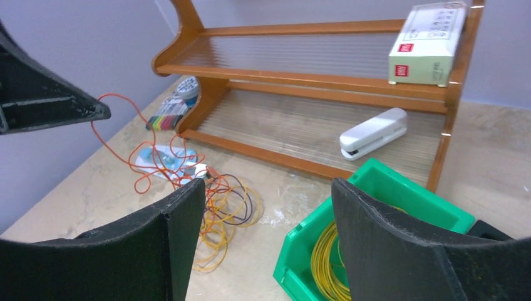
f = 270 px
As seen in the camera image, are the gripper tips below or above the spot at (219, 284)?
above
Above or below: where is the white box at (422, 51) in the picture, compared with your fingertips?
above
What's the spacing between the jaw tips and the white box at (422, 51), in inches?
8.4
